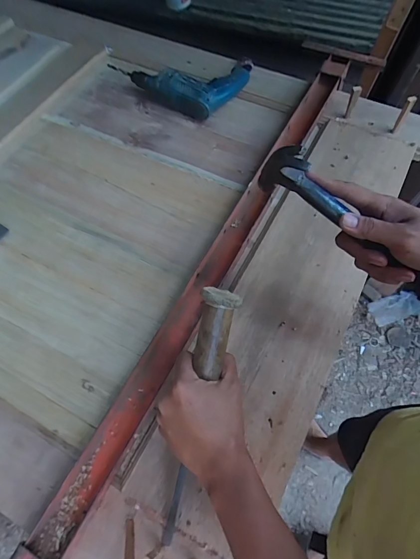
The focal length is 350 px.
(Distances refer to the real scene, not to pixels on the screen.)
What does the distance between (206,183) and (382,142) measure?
0.378 m

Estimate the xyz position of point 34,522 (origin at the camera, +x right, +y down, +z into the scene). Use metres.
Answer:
(-0.224, 0.311, 0.445)

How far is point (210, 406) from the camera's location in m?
0.359

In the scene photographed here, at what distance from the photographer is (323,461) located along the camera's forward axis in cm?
122.1

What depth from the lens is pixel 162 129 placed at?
0.775 meters

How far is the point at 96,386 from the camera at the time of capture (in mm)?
524

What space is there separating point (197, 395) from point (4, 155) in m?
0.715

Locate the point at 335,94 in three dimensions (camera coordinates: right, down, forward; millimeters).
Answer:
(282, -414, 779)

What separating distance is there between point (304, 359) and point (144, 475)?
0.277 meters

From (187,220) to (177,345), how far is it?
241mm

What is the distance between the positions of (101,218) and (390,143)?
2.003ft

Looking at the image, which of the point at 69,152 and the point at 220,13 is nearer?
the point at 69,152

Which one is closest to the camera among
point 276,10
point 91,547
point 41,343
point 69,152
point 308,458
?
point 91,547

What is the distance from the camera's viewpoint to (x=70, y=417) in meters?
0.507

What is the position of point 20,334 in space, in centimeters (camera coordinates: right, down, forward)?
(-30.7, 8.9, 56.4)

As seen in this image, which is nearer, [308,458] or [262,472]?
[262,472]

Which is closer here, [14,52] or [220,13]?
[14,52]

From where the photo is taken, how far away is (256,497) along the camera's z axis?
33.0cm

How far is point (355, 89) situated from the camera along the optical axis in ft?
2.277

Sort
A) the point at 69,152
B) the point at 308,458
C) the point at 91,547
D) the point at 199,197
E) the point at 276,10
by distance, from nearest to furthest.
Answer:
the point at 91,547
the point at 199,197
the point at 69,152
the point at 308,458
the point at 276,10

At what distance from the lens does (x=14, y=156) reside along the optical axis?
757mm

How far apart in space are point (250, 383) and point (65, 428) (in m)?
0.276

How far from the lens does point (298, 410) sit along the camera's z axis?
1.619 ft
